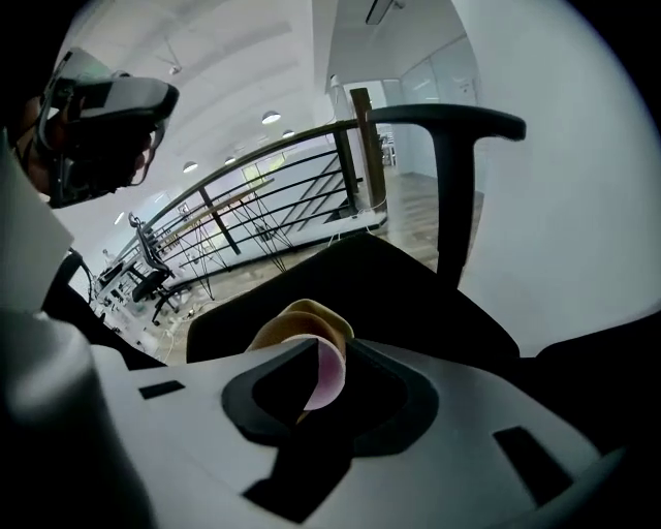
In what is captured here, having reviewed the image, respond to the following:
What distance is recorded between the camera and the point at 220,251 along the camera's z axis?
176.3 cm

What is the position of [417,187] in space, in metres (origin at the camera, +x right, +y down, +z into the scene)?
(1.555, -1.316, 2.348)

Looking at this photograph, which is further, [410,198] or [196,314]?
[410,198]

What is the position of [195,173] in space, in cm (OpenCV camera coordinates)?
(-541.9, -368.0, 468.5)

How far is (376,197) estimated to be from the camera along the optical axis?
4.850 ft

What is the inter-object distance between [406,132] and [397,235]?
3.416 m

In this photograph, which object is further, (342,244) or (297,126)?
(297,126)

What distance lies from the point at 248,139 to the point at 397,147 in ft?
19.428

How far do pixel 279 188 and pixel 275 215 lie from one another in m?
0.298

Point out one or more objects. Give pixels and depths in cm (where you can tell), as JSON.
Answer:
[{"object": "black railing", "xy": [270, 196], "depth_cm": 145.5}, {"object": "dish", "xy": [327, 373]}]

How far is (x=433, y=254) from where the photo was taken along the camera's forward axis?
1075 millimetres

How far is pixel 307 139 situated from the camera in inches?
45.14

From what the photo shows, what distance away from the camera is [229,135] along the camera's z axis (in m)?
4.628

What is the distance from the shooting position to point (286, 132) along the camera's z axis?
17.226 ft

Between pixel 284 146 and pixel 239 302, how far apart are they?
4.518 feet

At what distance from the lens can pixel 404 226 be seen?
147.1 centimetres

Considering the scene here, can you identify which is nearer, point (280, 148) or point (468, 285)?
point (468, 285)

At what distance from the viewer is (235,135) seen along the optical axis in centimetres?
475.9
